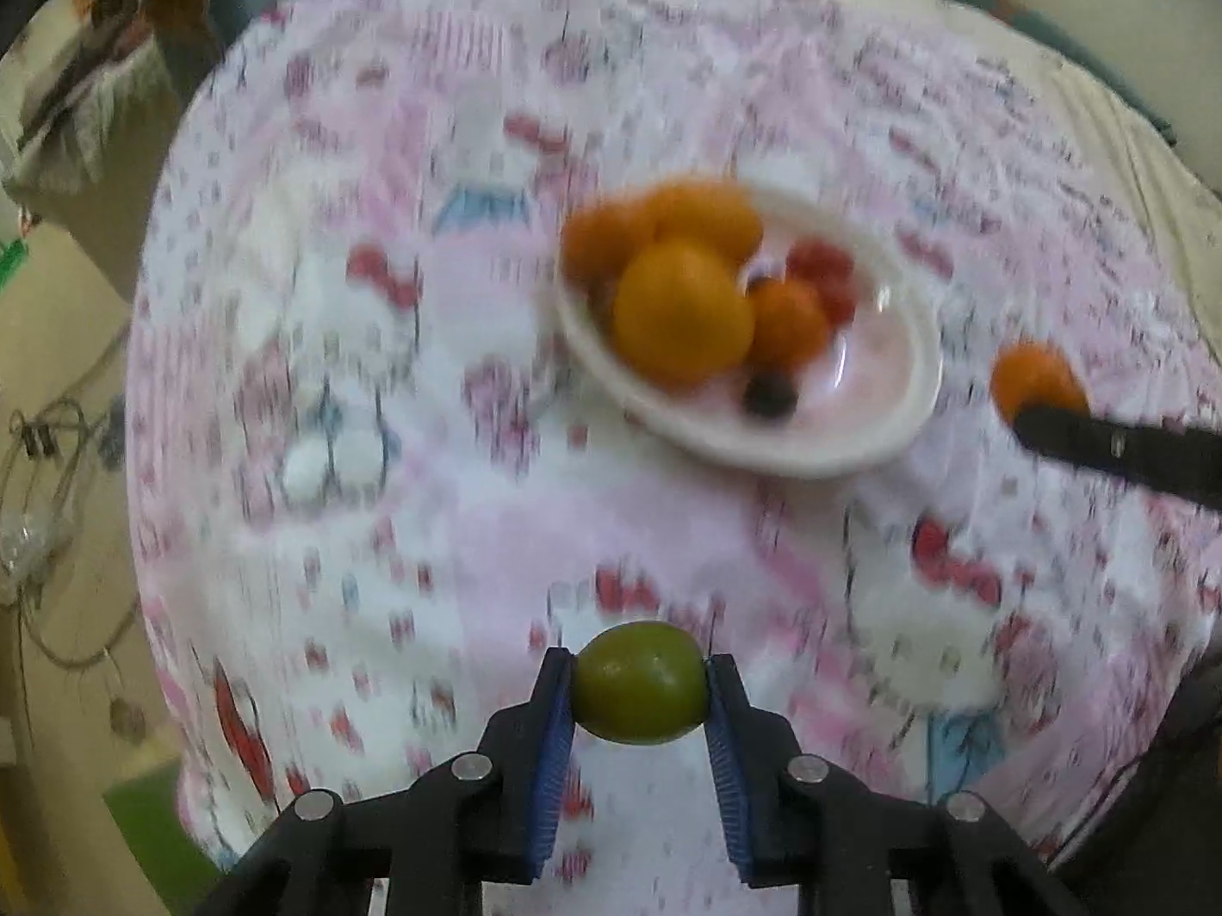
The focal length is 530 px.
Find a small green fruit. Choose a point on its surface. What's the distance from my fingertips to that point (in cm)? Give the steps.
Where the fingertips would meet: pixel (636, 672), depth ≈ 13.1 cm
Small green fruit: pixel (641, 674), depth ≈ 11.0 cm
Forward = object depth − fingertip depth = 11.0 − 13.1 = -2.1 cm
Right of the fingertips ≈ 0.1 cm
Down from the fingertips ≈ -0.5 cm
Distance = √(forward² + right² + down²) = √((-2.1)² + 0.1² + (-0.5)²) = 2.2 cm
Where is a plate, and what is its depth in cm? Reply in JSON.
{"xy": [871, 391], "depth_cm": 24.5}
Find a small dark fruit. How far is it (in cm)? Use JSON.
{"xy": [770, 394], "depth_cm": 22.9}
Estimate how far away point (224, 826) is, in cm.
14.4
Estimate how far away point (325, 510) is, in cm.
17.4
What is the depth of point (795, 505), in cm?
22.6
